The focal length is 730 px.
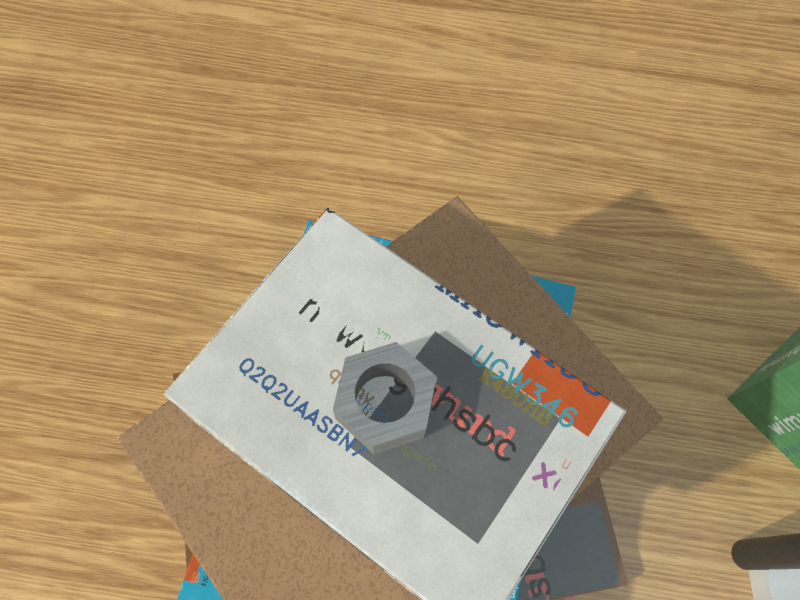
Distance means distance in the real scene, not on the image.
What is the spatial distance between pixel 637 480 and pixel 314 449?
7.89 inches

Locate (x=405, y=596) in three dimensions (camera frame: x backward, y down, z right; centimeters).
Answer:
(-22.8, 9.3, 0.2)

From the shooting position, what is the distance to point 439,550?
19.7 centimetres

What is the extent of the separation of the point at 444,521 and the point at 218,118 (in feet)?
0.96

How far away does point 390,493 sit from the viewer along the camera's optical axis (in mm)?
202

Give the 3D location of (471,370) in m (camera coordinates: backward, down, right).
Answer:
(-0.215, 0.021, 0.021)

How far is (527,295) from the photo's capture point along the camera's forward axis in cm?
26.5

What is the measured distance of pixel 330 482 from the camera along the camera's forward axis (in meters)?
0.20

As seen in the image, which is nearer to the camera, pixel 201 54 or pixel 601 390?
pixel 601 390

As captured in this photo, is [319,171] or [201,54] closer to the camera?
[319,171]

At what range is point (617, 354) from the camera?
0.37 m

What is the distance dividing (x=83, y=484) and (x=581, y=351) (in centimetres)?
23.6

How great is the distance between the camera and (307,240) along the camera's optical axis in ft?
0.75

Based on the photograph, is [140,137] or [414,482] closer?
[414,482]

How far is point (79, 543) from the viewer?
0.33 meters

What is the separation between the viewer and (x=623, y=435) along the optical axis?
0.25 m

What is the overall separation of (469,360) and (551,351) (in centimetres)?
5.3
